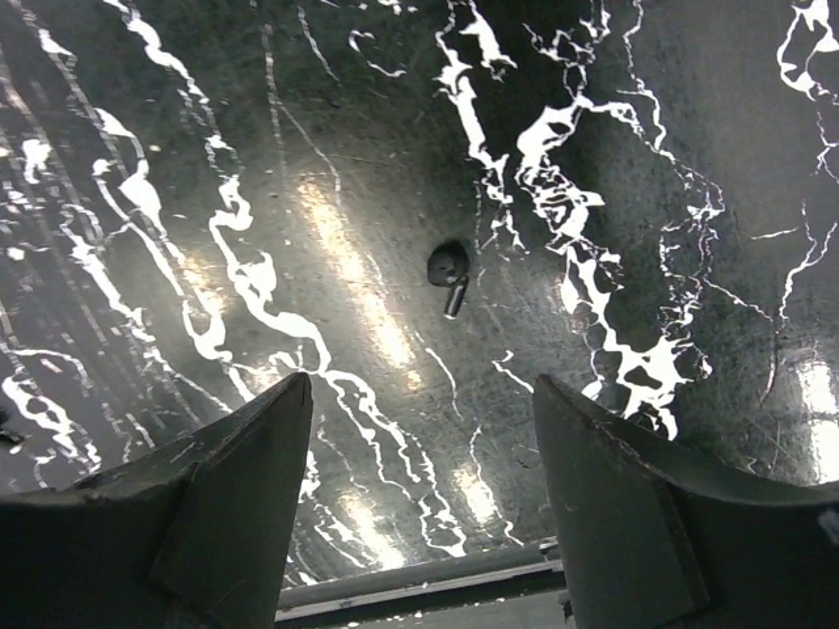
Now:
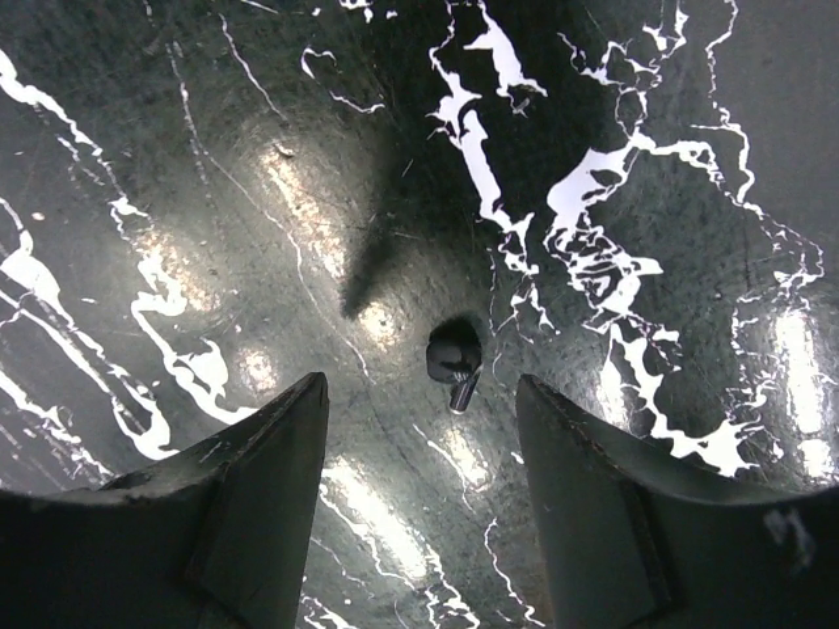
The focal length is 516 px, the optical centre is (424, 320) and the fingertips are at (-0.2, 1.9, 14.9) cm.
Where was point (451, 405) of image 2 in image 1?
[445, 312]
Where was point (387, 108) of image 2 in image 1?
[406, 73]
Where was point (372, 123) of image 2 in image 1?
[396, 84]
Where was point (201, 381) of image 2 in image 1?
[254, 288]
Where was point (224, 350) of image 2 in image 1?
[275, 261]
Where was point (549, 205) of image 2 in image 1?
[519, 148]
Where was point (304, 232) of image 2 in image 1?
[343, 165]
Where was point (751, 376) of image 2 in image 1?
[679, 296]
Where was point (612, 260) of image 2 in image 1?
[566, 193]
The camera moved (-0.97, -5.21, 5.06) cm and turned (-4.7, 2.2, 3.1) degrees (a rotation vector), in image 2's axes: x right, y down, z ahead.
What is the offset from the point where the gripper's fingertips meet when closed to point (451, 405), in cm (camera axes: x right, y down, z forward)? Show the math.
In image 1: (445, 312)
Lens distortion: small
With the camera's turn undone = (445, 312) rotated by (4.7, -2.2, -3.1) degrees = (424, 269)
Disparity in y = 269 − 405 = -136 px
Pixels from centre = 269 − 320 = -51 px
Depth = (focal length × move down − pixels from centre × move ahead) ÷ disparity = (516 × (-5.21) − (-51) × 5.06) ÷ (-136) = (-2688.36 − (-258.06)) ÷ (-136) = -2430.3 ÷ (-136) = 17.9 cm
Right of the camera = (x − centre x) × depth ÷ focal length = (451 − 424) × 17.9 ÷ 516 = 0.9 cm
Down from the camera = (y − centre y) × depth ÷ focal length = (405 − 320) × 17.9 ÷ 516 = 2.9 cm
Offset = (right, down, depth) − fingertips = (0.9, 2.9, 17.9) − (-0.2, 1.9, 14.9) = (1.1, 1.0, 3.0) cm
Would closing now pinch that exact spot? no
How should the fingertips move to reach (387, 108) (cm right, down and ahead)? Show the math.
In image 1: (406, 73)
Lens distortion: small
With the camera's turn undone = (406, 73) rotated by (4.7, -2.2, -3.1) degrees = (370, 20)
Disparity in y = 20 − 108 = -88 px
Pixels from centre = 20 − 320 = -300 px
Depth = (focal length × move down − pixels from centre × move ahead) ÷ disparity = (516 × (-5.21) − (-300) × 5.06) ÷ (-88) = (-2688.36 − (-1518)) ÷ (-88) = -1170.36 ÷ (-88) = 13.3 cm
Right of the camera = (x − centre x) × depth ÷ focal length = (387 − 424) × 13.3 ÷ 516 = -1.0 cm
Down from the camera = (y − centre y) × depth ÷ focal length = (108 − 320) × 13.3 ÷ 516 = -5.5 cm
Offset = (right, down, depth) − fingertips = (-1.0, -5.5, 13.3) − (-0.2, 1.9, 14.9) = (-0.8, -7.4, -1.6) cm
Would closing now pinch that exact spot? no
